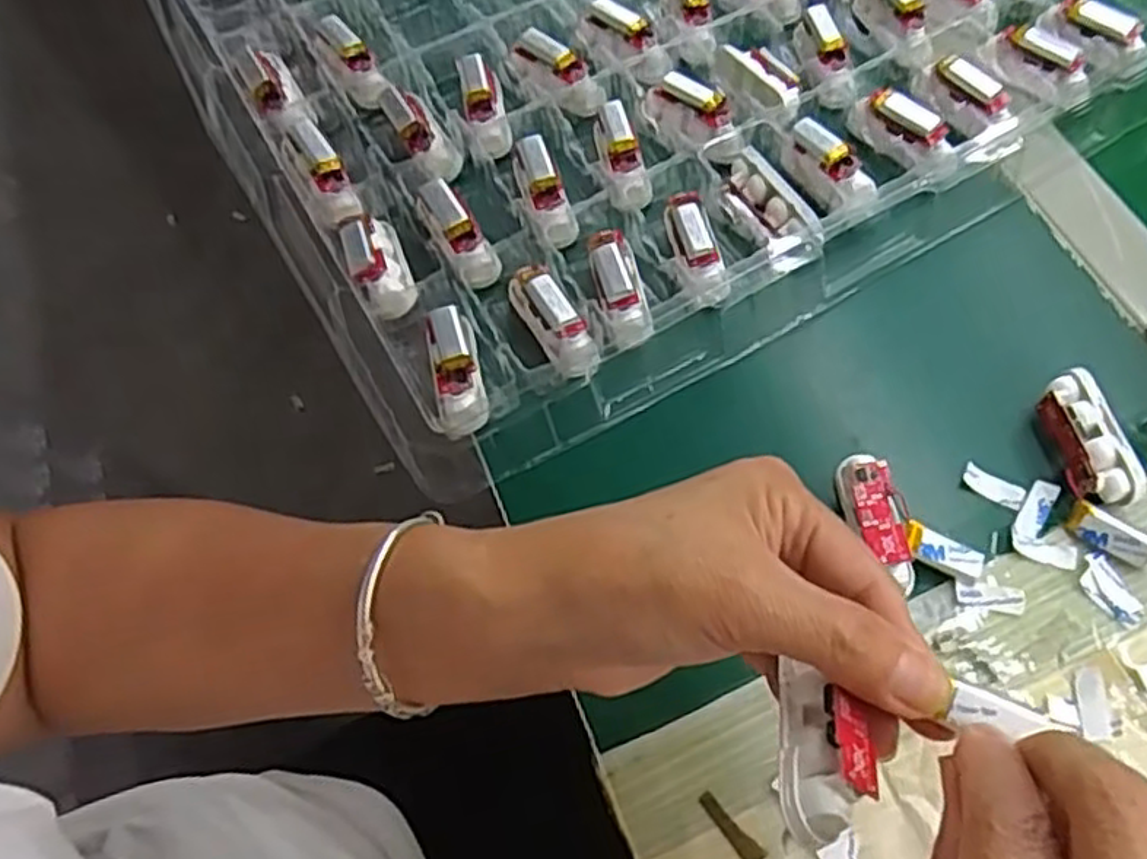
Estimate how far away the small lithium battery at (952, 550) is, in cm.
35.8
